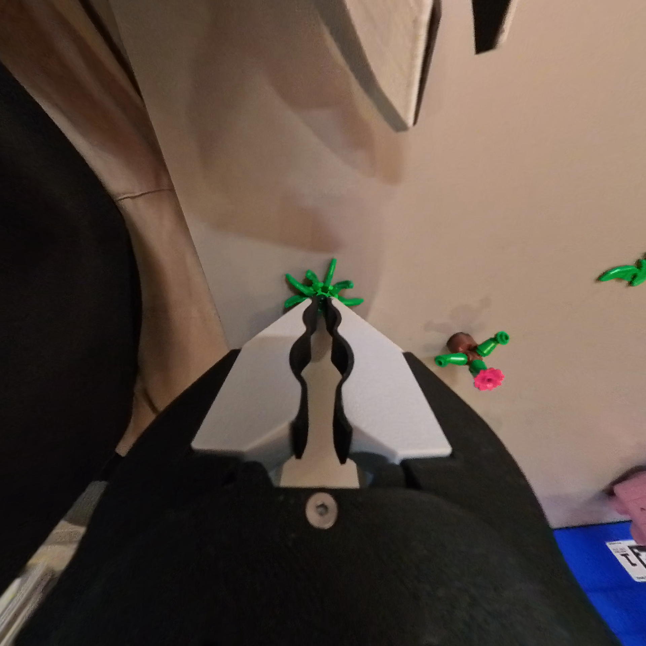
The surface at (362, 80) is how far from the camera? Use centimetres.
about 6.5 cm
What distance separates the surface at (447, 413) from the camera? Use centimetres.
about 7.3 cm
Please give distance of the surface at (498, 190) from the surface at (523, 229). Use centimetres.
about 2.6 cm
Range to the surface at (248, 142)? Use centimetres.
about 12.5 cm
How far is the surface at (523, 229) from me, looking through this camera? Use centimetres.
about 14.3 cm
Pick the nearer of the surface at (498, 190) and the surface at (444, 323).
the surface at (498, 190)
What's the camera depth reading for the surface at (166, 304)? Use centimetres.
about 17.7 cm
